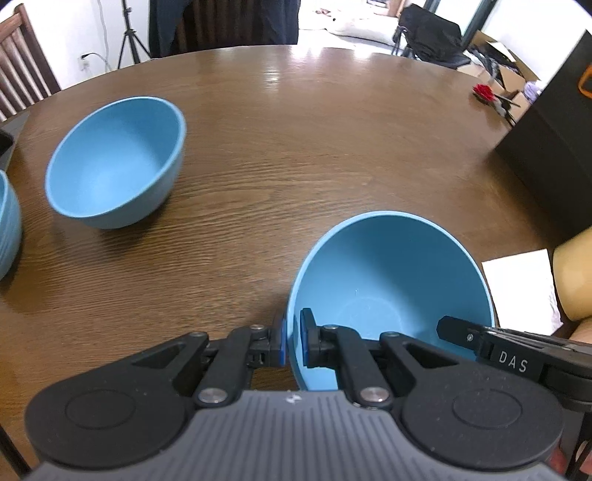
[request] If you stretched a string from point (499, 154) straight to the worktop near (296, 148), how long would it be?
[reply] 38.7 cm
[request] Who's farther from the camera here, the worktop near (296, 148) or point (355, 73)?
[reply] point (355, 73)
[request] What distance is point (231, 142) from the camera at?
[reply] 30.8 cm
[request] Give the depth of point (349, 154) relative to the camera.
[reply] 32.3 cm
